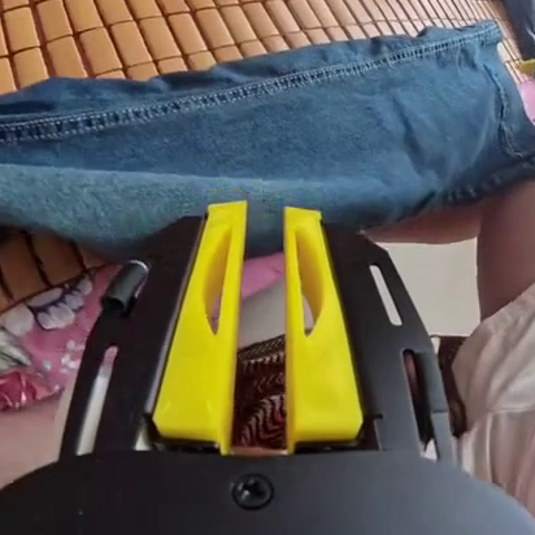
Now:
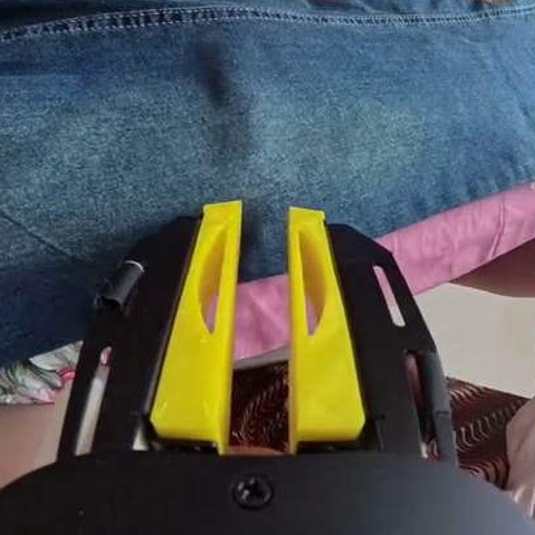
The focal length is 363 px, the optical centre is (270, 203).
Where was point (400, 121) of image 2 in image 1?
[272, 89]
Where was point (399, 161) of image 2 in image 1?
[275, 127]
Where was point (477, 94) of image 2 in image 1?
[353, 52]
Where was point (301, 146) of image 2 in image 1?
[171, 127]
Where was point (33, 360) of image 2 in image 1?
out of view
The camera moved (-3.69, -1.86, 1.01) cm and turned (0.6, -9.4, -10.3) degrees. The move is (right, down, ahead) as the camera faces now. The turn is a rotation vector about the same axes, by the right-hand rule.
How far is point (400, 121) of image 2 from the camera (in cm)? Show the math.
Same point in image 1: (272, 89)
Lens distortion: too large to triangulate
Depth by eye ≈ 26.2 cm
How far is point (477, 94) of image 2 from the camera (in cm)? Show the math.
Same point in image 1: (353, 52)
Lens distortion: too large to triangulate
Depth by eye ≈ 29.9 cm
